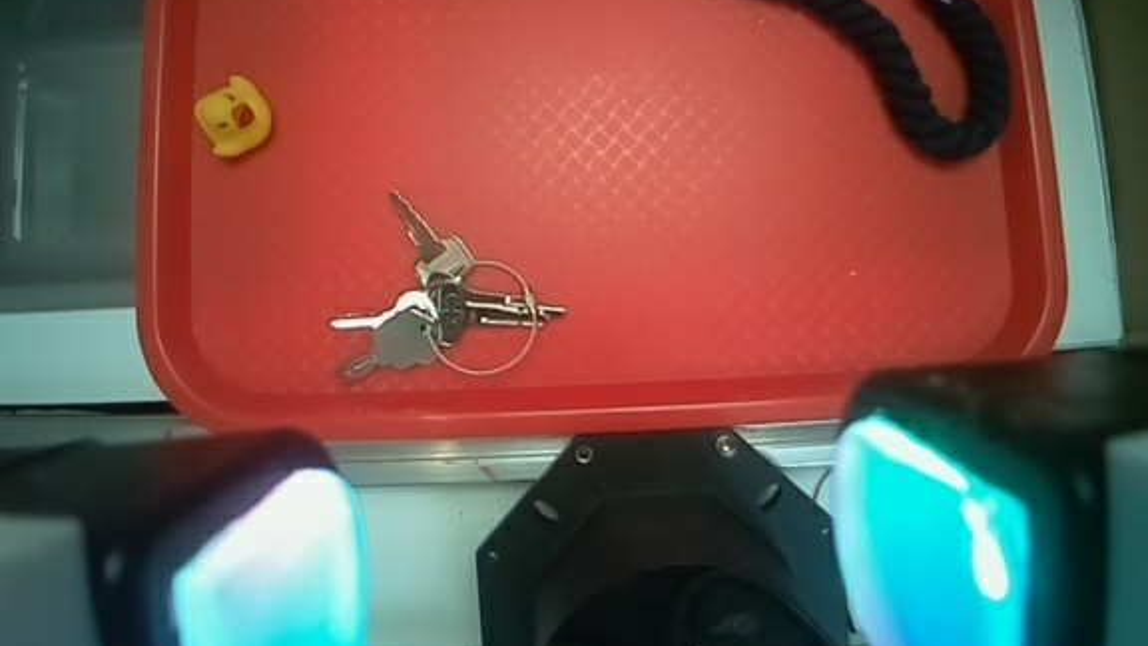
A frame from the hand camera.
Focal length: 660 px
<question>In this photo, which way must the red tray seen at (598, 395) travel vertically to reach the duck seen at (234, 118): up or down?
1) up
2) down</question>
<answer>1</answer>
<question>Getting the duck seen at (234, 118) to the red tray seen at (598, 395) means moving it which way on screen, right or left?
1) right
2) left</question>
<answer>1</answer>
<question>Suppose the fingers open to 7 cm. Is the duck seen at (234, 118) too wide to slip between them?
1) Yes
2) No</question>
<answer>2</answer>
